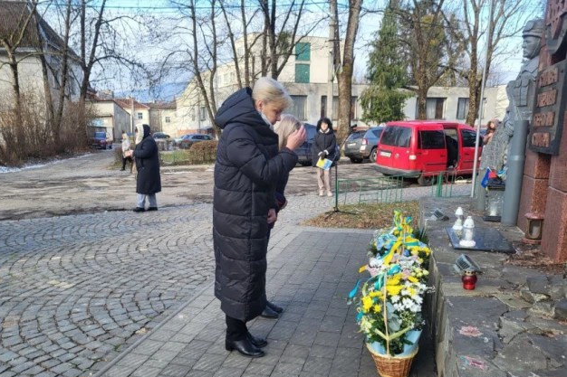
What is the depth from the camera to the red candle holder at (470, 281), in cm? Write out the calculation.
Edges: (469, 270), (469, 290)
True size across the line of sight ≈ 13.0 cm
Size in the image = 290 − 270 = 20 px
Focal length ≈ 480 px
Distance from the camera = focal length × true size ÷ size in the image = 480 × 13.0 ÷ 20 = 312.0 cm
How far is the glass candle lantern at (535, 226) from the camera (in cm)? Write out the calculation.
Edges: (534, 213), (533, 244)
True size across the line of sight ≈ 28.6 cm
Size in the image = √((534 − 533)² + (244 − 213)²) = 31 px
Distance from the camera = focal length × true size ÷ size in the image = 480 × 28.6 ÷ 31 = 442.8 cm
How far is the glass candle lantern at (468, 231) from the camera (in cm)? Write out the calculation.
Edges: (468, 215), (468, 247)
True size across the line of sight ≈ 28.0 cm
Size in the image = 247 − 215 = 32 px
Distance from the camera = focal length × true size ÷ size in the image = 480 × 28.0 ÷ 32 = 420.0 cm
